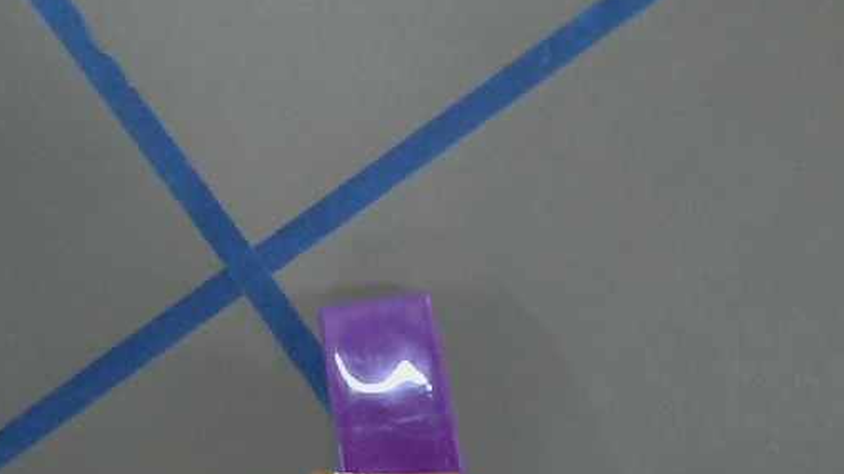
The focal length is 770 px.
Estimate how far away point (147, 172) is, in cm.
23.5
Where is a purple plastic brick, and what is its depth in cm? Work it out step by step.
Location: (389, 396)
Edges: (330, 400), (445, 380)
Apparent size = √((445 − 330)² + (400 − 380)²) = 117 px
Actual size ≈ 3.2 cm
Depth = focal length × actual size ÷ apparent size = 770 × 3.2 ÷ 117 = 21.1 cm
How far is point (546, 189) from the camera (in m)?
0.230
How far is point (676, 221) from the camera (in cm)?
22.8
